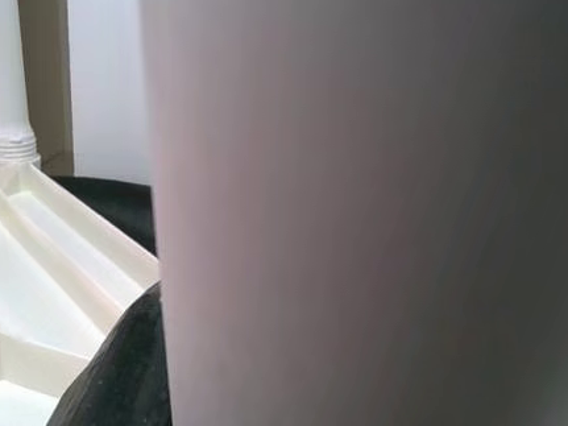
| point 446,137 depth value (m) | 0.05 |
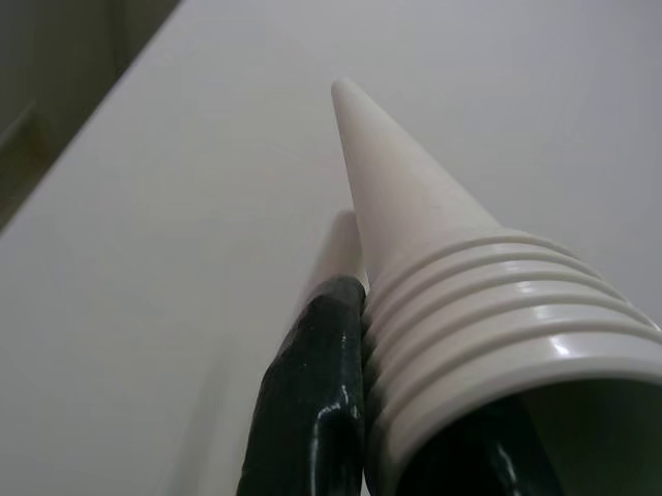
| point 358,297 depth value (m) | 0.07 |
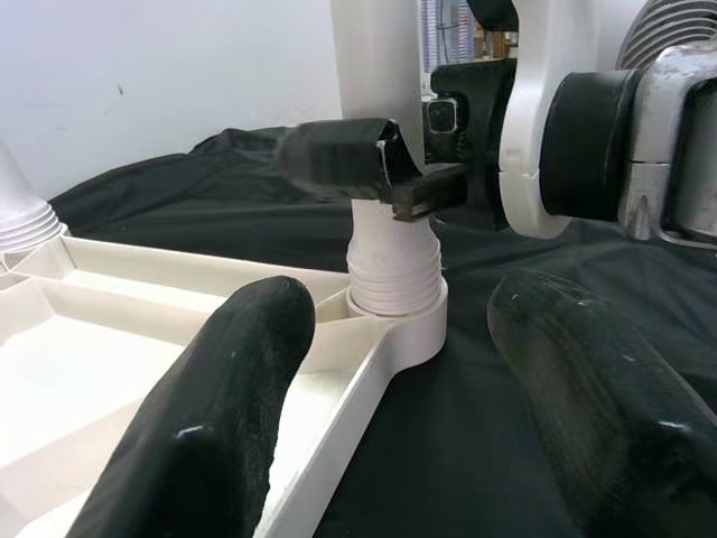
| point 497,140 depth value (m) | 0.15 |
